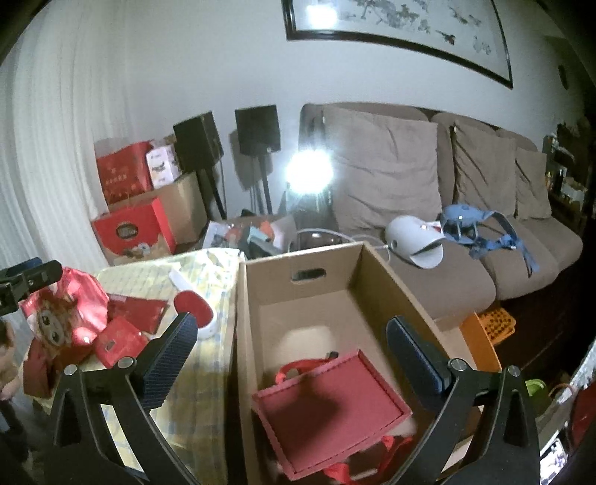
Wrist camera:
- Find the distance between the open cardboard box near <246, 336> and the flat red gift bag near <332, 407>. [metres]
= 0.134
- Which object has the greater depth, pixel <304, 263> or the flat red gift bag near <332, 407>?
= pixel <304, 263>
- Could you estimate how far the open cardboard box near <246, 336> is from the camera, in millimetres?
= 260
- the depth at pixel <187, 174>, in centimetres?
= 86.7
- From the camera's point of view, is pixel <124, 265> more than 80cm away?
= No
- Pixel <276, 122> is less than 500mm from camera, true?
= No
